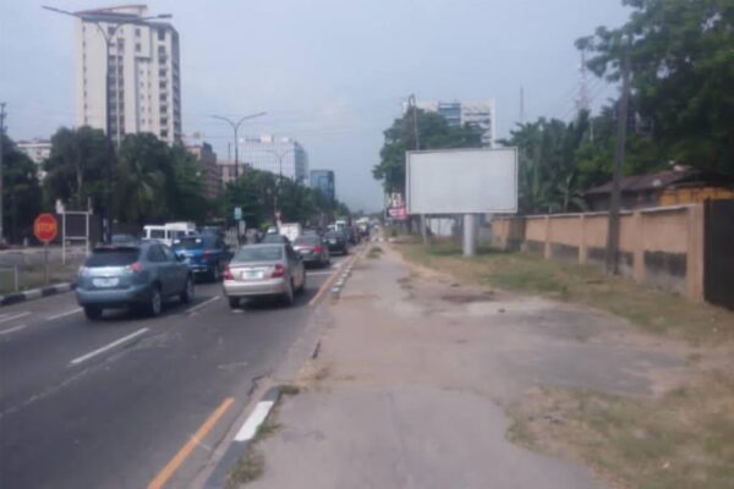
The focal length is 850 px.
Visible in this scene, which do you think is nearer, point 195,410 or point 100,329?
point 195,410

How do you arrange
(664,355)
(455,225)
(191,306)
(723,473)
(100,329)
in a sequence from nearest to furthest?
(723,473), (664,355), (100,329), (191,306), (455,225)

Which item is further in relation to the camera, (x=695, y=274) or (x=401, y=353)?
(x=695, y=274)

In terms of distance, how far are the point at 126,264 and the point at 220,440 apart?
10.8 m

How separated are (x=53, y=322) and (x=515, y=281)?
12647 millimetres

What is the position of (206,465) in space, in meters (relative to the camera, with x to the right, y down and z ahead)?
(-1.35, 1.85, 7.16)

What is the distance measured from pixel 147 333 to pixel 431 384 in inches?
302

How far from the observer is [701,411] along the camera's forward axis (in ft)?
27.0

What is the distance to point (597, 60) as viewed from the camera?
114 ft

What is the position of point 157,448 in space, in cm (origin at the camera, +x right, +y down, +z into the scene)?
(-191, 186, 778)

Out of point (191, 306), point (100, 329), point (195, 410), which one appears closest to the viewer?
point (195, 410)

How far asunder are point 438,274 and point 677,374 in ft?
63.4

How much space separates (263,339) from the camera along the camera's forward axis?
14773mm

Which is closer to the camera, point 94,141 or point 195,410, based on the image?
point 195,410

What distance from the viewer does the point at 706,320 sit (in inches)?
570

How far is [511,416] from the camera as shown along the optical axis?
328 inches

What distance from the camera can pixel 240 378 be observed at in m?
11.2

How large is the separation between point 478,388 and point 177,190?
216 feet

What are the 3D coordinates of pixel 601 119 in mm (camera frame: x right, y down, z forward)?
(14404, -7710, 52500)

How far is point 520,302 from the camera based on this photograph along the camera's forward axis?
19422 mm

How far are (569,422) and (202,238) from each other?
2245cm

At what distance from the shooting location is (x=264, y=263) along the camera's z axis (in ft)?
63.4

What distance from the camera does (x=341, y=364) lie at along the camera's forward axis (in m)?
11.5
